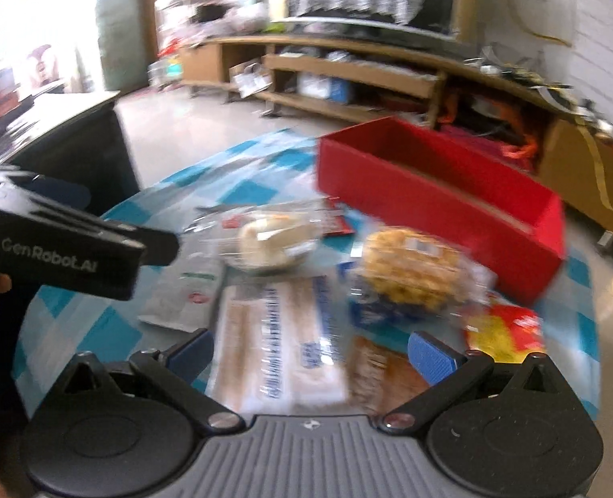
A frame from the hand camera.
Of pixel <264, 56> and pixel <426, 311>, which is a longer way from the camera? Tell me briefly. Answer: It's pixel <264, 56>.
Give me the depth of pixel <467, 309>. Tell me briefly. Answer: Approximately 19.6 cm.
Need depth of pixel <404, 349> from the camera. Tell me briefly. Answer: Estimated at 20.7 cm.
